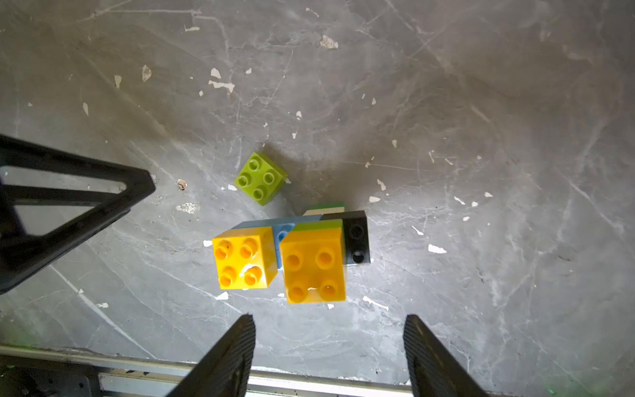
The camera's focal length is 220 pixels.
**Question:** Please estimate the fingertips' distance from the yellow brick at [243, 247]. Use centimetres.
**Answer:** 6.4

